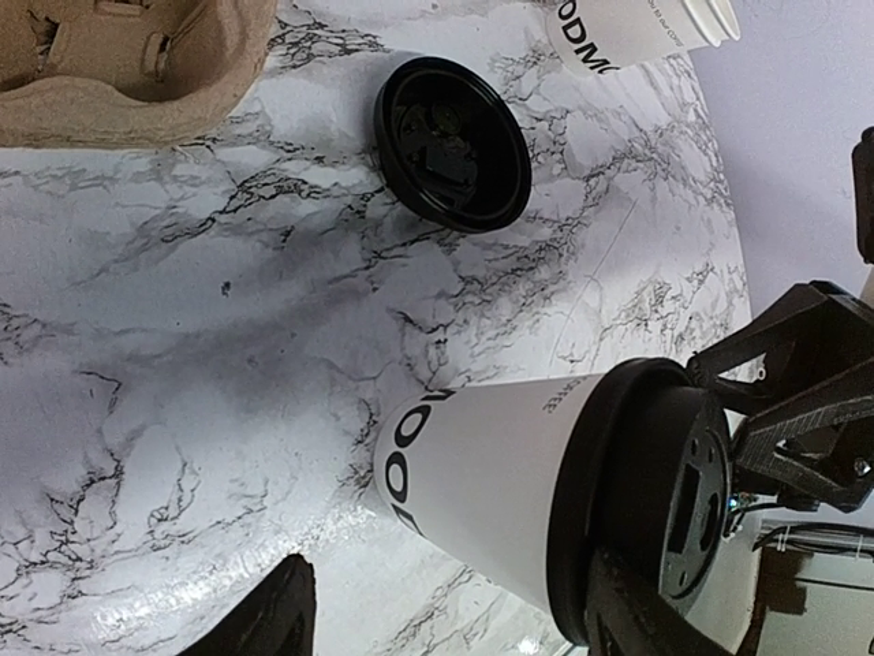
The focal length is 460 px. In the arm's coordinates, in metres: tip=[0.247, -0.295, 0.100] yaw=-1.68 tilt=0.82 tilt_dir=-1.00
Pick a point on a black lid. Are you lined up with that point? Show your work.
Black lid: pixel (454, 151)
Spot straight below the gripper: (295, 487)
Offset right in the picture: about 0.081 m
Offset up in the picture: about 0.153 m
Picture right, in the arm's axes = (cos(yaw), sin(yaw)) = (cos(-1.68), sin(-1.68)) = (-0.109, -0.994)
Picture up, in the arm's axes = (-sin(yaw), cos(yaw)) = (0.994, -0.109)
Move = offset right * picture right + offset up * picture up = 0.081 * (-0.109, -0.994) + 0.153 * (0.994, -0.109) = (0.143, -0.097) m
Goal = tip + move = (0.247, -0.295) + (0.143, -0.097) = (0.390, -0.392) m
Distance to move = sqrt(0.143^2 + (-0.097)^2) = 0.173 m
Lined up (within 0.02 m)? 0.173 >= 0.02, so no
